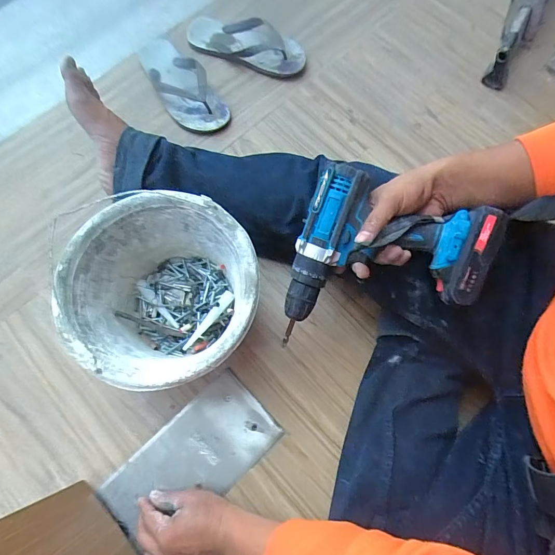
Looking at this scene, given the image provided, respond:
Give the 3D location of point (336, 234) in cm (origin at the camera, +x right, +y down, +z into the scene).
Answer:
(6.8, -5.0, 41.7)

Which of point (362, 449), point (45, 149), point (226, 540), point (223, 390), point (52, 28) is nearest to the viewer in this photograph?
point (226, 540)

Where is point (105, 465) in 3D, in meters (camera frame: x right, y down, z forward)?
(-0.246, 0.269, 0.515)

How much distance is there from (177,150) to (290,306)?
1.035 feet

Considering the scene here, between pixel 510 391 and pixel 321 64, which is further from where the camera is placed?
pixel 321 64

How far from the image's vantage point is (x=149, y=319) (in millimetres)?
558

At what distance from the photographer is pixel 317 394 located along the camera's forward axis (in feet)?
1.81

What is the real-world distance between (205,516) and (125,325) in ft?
0.93

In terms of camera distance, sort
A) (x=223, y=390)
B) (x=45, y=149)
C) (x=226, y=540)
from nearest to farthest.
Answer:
1. (x=226, y=540)
2. (x=223, y=390)
3. (x=45, y=149)

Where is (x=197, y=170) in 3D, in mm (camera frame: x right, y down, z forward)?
(-124, -166, 559)

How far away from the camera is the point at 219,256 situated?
543 mm

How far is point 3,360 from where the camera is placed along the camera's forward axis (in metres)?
0.56

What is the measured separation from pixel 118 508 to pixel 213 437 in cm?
15.3

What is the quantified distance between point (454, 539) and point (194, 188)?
1.767 feet

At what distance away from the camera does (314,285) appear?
43.5 centimetres

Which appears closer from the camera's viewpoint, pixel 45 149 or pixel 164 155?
pixel 164 155

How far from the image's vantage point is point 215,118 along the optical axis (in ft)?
2.23

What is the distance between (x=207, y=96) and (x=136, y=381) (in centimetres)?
53.7

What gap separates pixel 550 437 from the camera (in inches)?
13.24

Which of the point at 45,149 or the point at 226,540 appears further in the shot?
the point at 45,149

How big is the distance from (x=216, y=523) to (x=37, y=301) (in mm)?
435

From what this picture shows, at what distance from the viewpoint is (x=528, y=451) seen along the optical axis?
39.7cm

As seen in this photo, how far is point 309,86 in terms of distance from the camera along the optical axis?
70.9 centimetres
